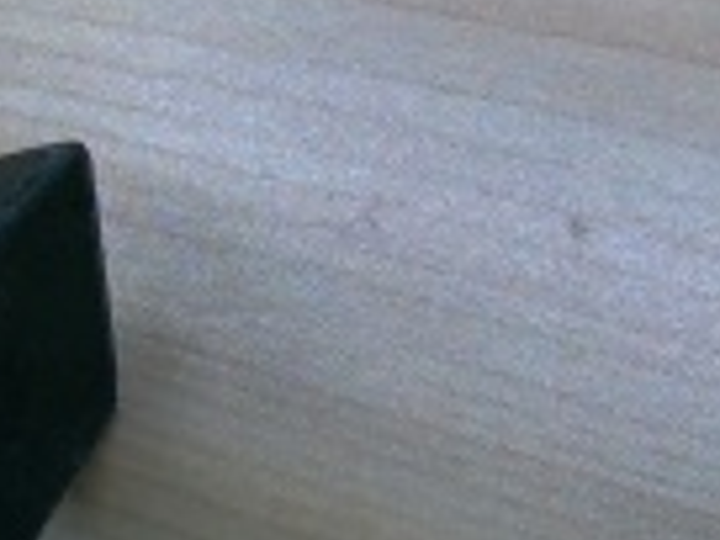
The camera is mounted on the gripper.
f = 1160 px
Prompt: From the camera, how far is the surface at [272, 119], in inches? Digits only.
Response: 4.4

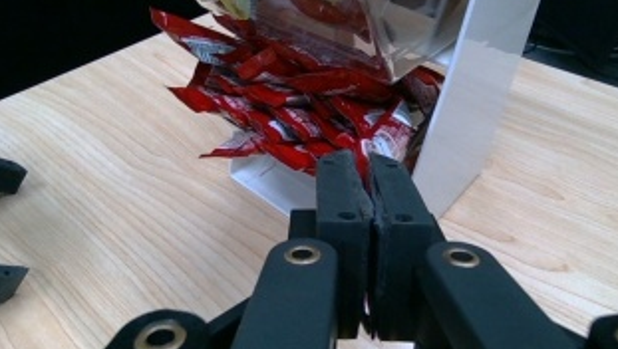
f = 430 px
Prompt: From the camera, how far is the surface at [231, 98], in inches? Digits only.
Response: 8.9

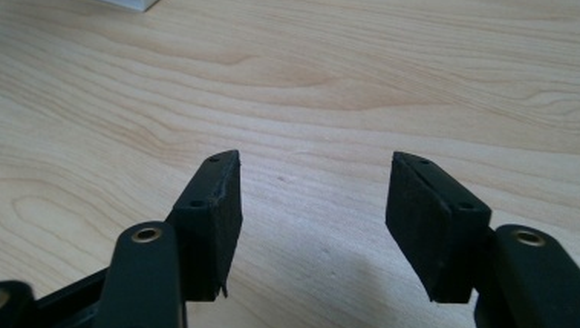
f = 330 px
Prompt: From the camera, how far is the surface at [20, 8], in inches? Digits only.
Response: 9.8

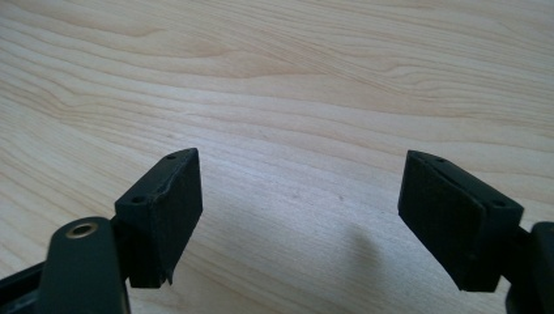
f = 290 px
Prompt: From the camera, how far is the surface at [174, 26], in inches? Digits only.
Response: 7.3

